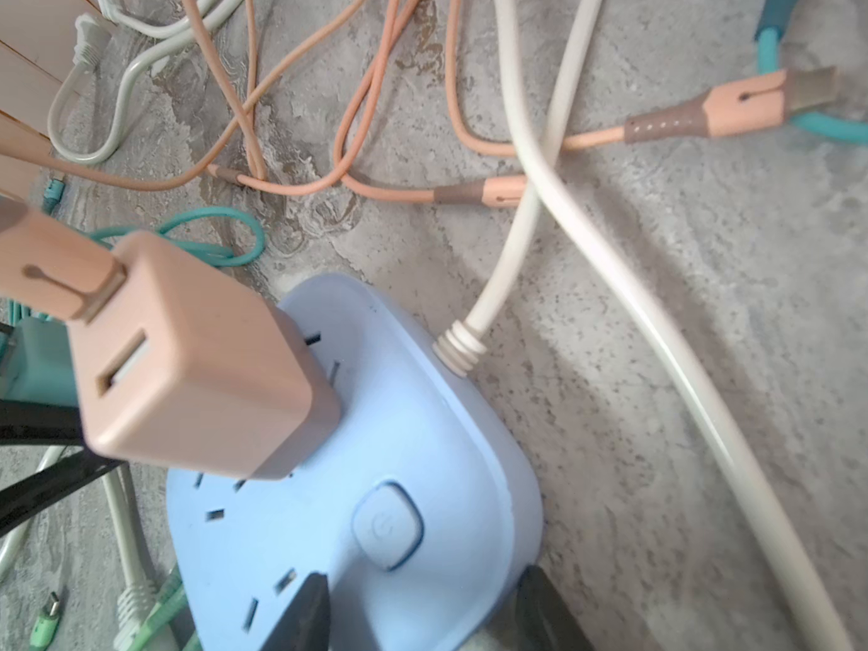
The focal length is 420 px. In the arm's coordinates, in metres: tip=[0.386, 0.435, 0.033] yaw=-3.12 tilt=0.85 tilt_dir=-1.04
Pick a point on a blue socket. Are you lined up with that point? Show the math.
Blue socket: pixel (427, 410)
Going straight down, the gripper lands at: (408, 595)
Gap right in the image: about 0.008 m
Gap up in the image: about 0.038 m
Image right, in the arm's axes = (cos(yaw), sin(yaw)) = (cos(-3.12), sin(-3.12)) = (-1.000, -0.022)
Image up, in the arm's axes = (-sin(yaw), cos(yaw)) = (0.022, -1.000)
Move = gap right * image right + gap up * image up = 0.008 * (-1.000, -0.022) + 0.038 * (0.022, -1.000) = (-0.007, -0.038) m
Goal = tip + move = (0.386, 0.435) + (-0.007, -0.038) = (0.379, 0.397) m
Distance to move = sqrt((-0.007)^2 + (-0.038)^2) = 0.039 m
Lined up (within 0.02 m)? 0.039 >= 0.02, so no
